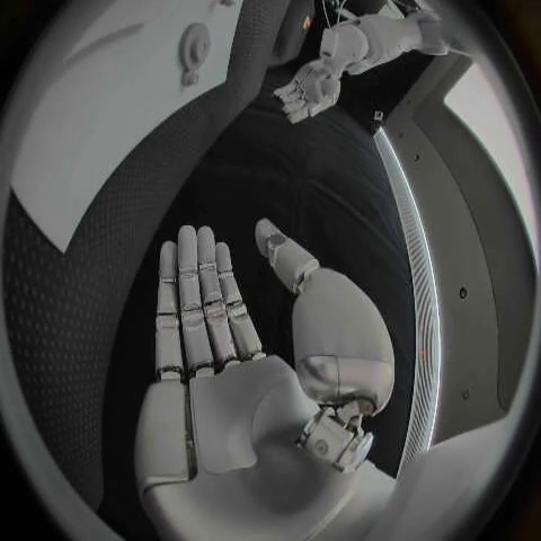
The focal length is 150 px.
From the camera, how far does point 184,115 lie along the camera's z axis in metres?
0.191
